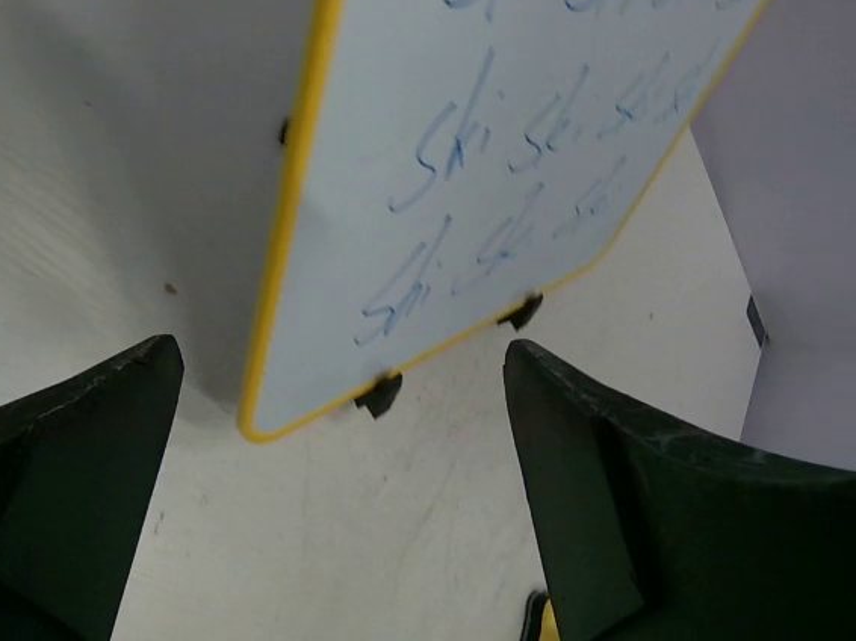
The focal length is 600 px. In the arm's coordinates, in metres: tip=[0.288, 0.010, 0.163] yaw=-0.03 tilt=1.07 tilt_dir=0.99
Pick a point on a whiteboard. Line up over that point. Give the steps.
Whiteboard: pixel (511, 67)
Going straight down, the gripper lands at: (118, 313)
Offset right in the image: about 0.093 m
Offset up in the image: about 0.094 m
Image right, in the arm's axes = (cos(yaw), sin(yaw)) = (cos(-0.03), sin(-0.03)) = (1.000, -0.030)
Image up, in the arm's axes = (-sin(yaw), cos(yaw)) = (0.030, 1.000)
Move = offset right * image right + offset up * image up = 0.093 * (1.000, -0.030) + 0.094 * (0.030, 1.000) = (0.096, 0.091) m
Target = tip + move = (0.288, 0.010) + (0.096, 0.091) = (0.384, 0.101) m
Length of the move = sqrt(0.096^2 + 0.091^2) = 0.132 m
Lined up already (within 0.02 m)? 0.132 >= 0.02, so no
